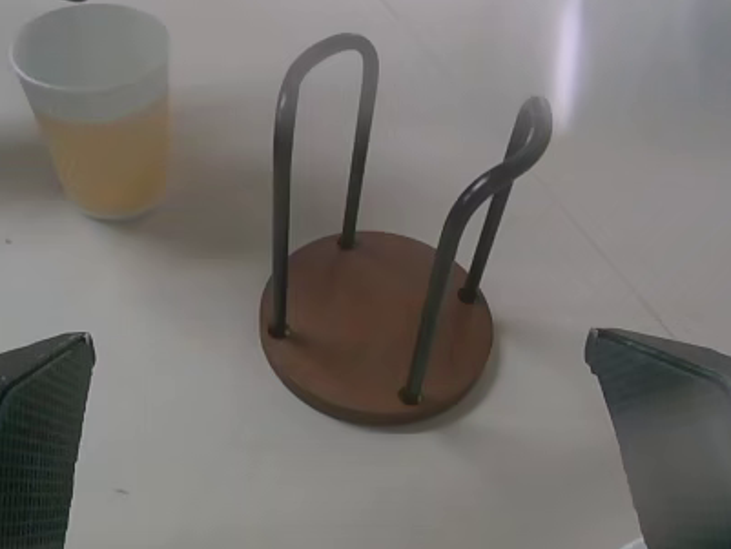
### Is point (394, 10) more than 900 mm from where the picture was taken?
no

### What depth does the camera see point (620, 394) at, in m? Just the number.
0.097

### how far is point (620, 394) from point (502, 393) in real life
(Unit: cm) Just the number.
22.5

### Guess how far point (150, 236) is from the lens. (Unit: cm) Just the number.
35.3

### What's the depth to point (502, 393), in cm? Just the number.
31.8

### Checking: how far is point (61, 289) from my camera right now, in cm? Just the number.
32.5

